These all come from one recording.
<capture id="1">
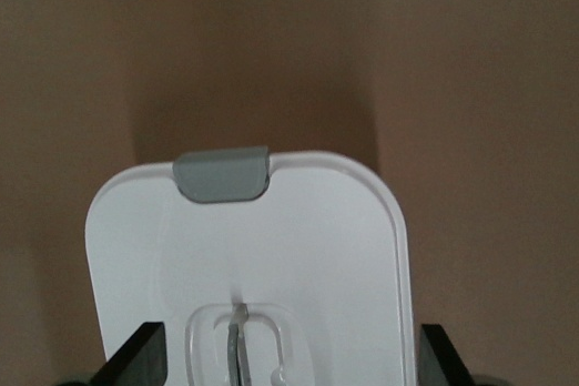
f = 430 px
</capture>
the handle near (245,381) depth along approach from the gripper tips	5.7 inches.
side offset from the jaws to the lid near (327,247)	0.6 inches to the right.
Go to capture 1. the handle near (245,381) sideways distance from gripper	1.8 inches to the left.
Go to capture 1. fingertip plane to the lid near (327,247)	4.8 inches.
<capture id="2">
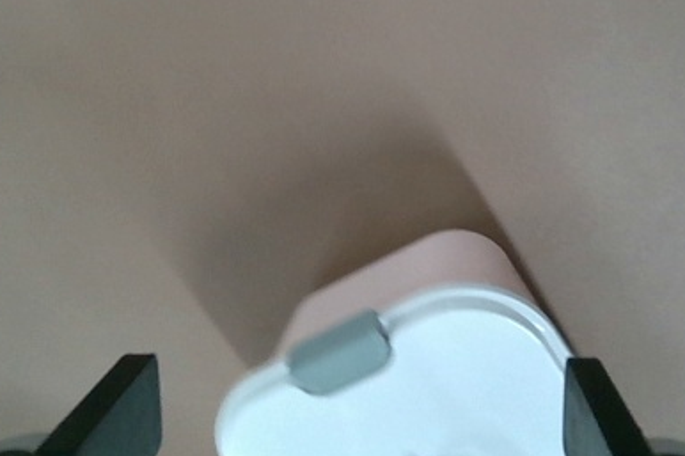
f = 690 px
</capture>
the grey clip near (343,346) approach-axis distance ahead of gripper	9.2 inches.
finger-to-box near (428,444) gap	11.9 inches.
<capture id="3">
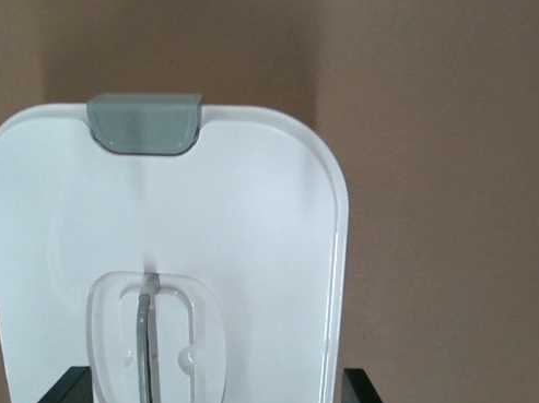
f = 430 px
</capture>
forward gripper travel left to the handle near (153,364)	4.6 inches.
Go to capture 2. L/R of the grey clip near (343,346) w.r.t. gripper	Left.
